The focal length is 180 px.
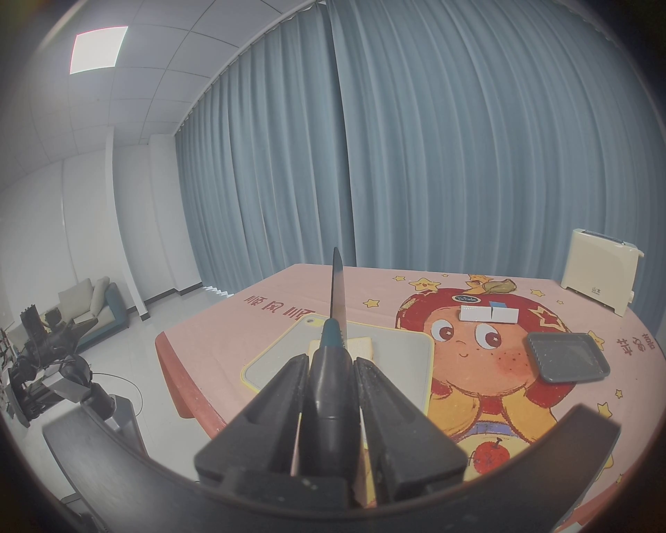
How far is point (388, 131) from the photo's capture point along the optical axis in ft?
2.770

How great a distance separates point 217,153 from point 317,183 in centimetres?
144.8

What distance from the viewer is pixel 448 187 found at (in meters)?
0.820

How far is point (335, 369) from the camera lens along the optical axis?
0.074 m

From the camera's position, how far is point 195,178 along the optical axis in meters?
2.006

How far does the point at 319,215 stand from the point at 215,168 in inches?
60.88

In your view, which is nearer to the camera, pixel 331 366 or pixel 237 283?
pixel 331 366

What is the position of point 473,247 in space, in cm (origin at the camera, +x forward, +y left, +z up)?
(83.1, -76.6, 10.1)

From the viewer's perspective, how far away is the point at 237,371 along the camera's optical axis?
23.9 centimetres

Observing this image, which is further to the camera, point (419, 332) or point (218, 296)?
point (218, 296)

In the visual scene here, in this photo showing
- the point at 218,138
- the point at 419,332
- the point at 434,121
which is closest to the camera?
the point at 419,332

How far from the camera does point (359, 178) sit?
0.995 meters

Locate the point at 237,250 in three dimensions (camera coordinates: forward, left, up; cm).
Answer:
(191.8, 109.1, 18.3)

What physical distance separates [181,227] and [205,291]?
46.77 inches

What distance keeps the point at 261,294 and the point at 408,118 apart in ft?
3.714

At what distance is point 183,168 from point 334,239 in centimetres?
293.0

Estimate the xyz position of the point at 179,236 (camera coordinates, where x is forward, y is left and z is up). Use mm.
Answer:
(2495, 2622, 505)

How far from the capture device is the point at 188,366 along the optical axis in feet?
0.795

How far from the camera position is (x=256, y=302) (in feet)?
1.550

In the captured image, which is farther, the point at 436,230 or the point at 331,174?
the point at 331,174

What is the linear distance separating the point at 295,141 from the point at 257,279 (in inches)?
55.47

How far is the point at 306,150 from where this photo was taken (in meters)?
1.113

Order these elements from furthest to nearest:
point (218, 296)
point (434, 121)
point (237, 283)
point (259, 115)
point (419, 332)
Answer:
point (218, 296)
point (237, 283)
point (259, 115)
point (434, 121)
point (419, 332)
